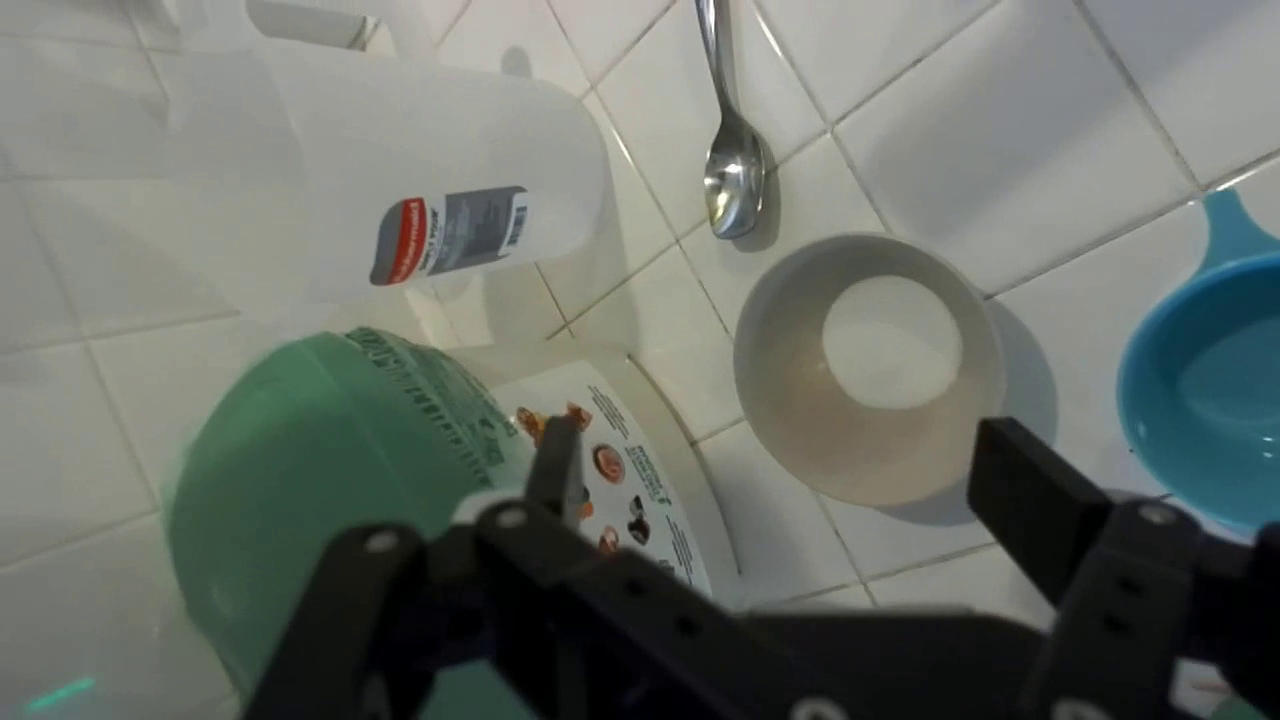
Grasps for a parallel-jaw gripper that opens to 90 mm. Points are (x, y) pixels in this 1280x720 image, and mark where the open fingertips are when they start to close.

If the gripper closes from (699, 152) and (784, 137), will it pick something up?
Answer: Yes

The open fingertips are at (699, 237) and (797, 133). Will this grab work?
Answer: Yes

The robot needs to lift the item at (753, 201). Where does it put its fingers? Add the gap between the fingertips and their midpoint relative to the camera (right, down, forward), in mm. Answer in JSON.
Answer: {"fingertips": [[690, 137], [809, 183]], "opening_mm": 77, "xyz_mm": [56, -109, 397]}

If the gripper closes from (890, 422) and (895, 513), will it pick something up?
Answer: Yes

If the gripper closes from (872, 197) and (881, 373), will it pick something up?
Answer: Yes

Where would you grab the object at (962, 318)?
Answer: [[779, 248], [871, 376]]

